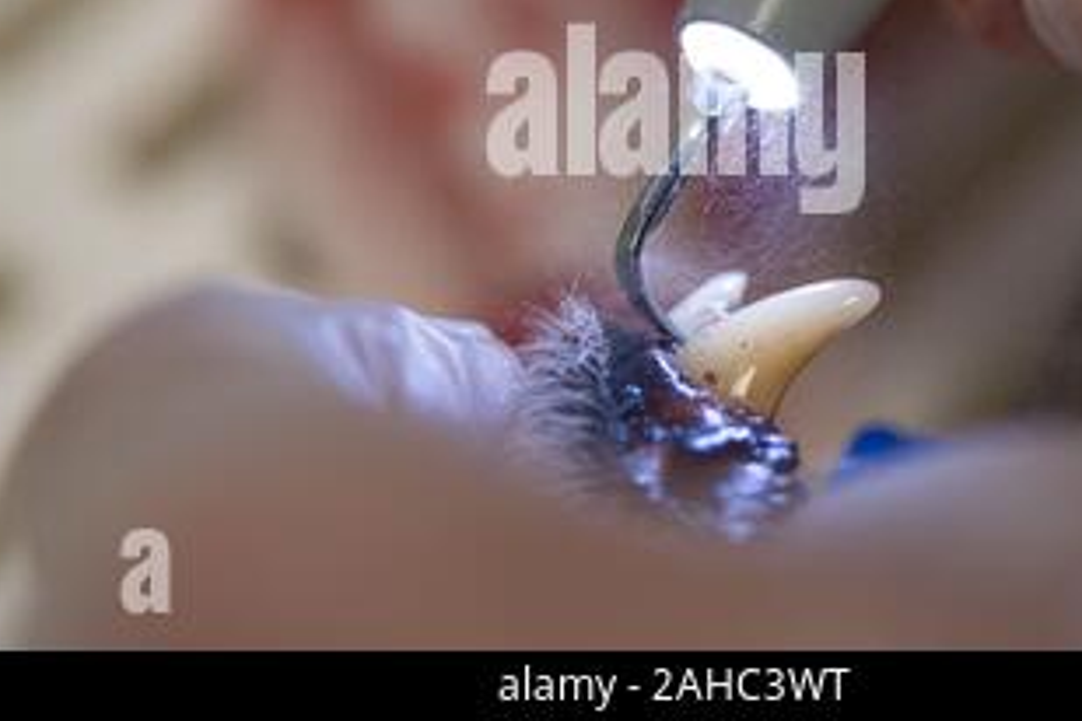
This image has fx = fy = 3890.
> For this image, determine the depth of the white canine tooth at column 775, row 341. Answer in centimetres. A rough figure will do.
Its depth is about 28 cm.
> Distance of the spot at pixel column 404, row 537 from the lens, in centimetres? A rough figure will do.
It's about 26 cm away.
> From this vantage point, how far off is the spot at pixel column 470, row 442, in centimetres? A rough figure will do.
26 cm, roughly.
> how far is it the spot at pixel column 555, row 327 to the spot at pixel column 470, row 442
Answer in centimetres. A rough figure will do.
roughly 2 cm
